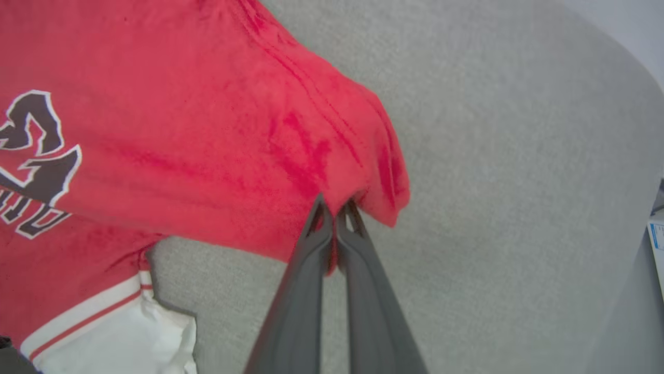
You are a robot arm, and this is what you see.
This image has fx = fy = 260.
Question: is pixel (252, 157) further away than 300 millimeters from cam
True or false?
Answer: false

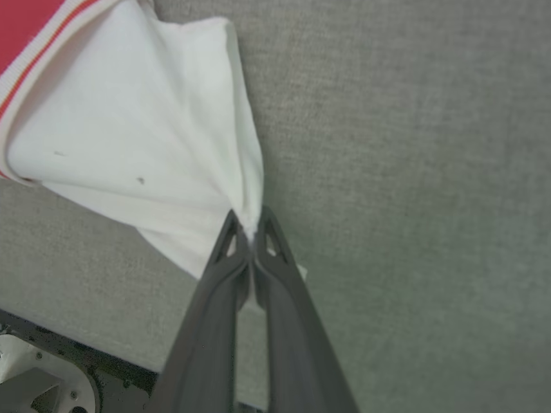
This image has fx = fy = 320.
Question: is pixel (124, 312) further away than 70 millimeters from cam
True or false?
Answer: true

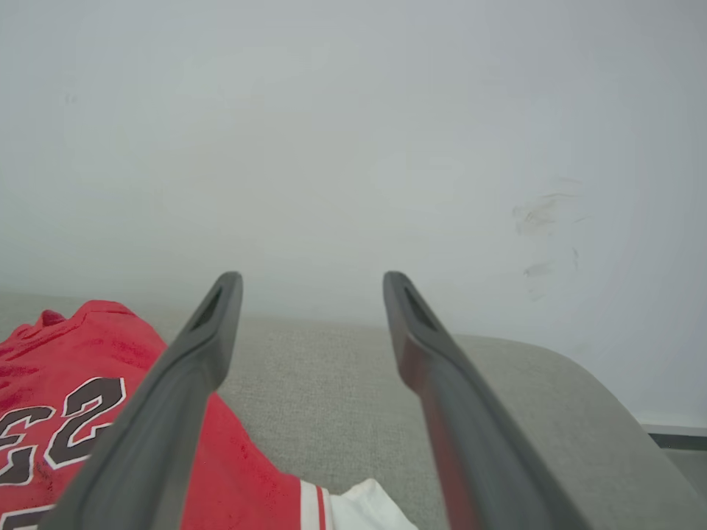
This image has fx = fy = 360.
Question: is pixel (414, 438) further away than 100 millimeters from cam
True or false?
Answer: true

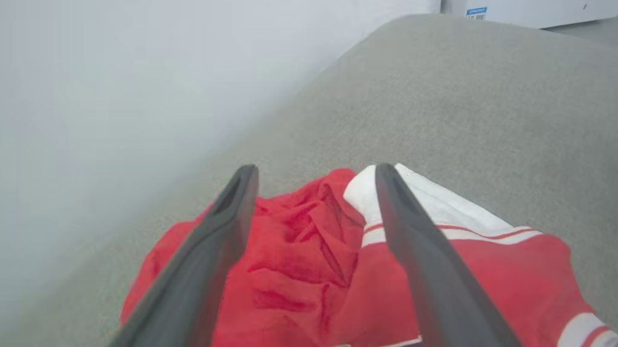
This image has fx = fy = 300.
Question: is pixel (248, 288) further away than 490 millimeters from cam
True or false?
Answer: false

